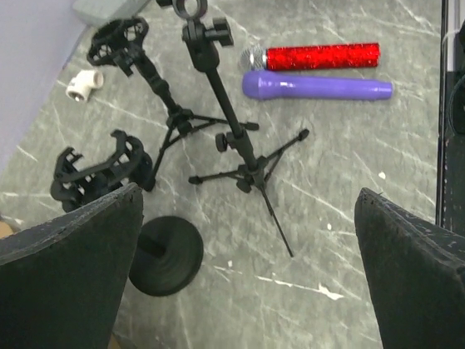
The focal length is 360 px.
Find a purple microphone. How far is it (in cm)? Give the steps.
Position in the image: (265, 84)
Opposite edges: (242, 84), (392, 85)
Span in the image = sqrt((392 - 242)**2 + (85 - 84)**2) = 150 px
Actual span ~ 23.4 cm
Depth = focal length * actual span / span in the image = 360 * 23.4 / 150 = 56.2 cm
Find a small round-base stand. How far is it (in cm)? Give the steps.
Position in the image: (167, 259)
Opposite edges: (158, 296), (178, 216)
Span in the image = sqrt((178 - 158)**2 + (296 - 216)**2) = 82 px
Actual span ~ 10.8 cm
Depth = focal length * actual span / span in the image = 360 * 10.8 / 82 = 47.4 cm
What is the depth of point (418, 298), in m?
0.088
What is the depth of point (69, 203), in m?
0.366
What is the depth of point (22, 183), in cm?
60.4
